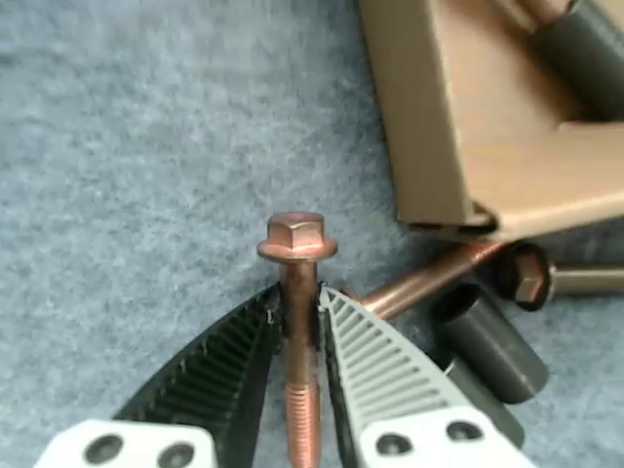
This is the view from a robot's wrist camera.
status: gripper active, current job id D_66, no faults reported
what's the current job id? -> D_66
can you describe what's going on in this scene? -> a gripper with ribbed fingers has a copper-colored flanged bolt between its tips, over a mottled grey-blue surface. more bolts and some dark cylinders lie to the right, next to an open cardboard box that has a dark cylinder in it too.
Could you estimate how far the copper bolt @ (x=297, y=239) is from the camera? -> ~11.1cm
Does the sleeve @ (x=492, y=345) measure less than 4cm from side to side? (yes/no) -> Yes
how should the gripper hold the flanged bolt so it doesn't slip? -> firmly by the shank, just under the head
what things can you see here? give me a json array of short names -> ["copper-colored bolts", "dark cylindrical sleeves", "cardboard box", "gripper fingers", "grey-blue surface"]
